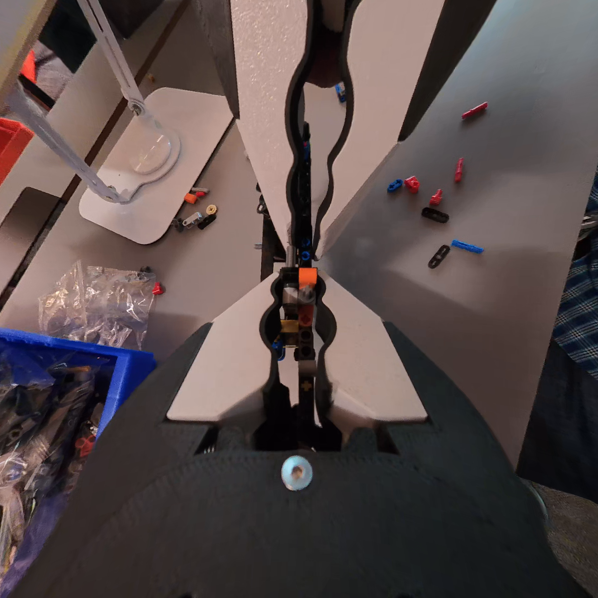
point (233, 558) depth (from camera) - 0.04 m
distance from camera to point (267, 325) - 0.10 m
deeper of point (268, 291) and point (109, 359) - Point (109, 359)
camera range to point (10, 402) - 0.18 m
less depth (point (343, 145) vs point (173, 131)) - Point (343, 145)
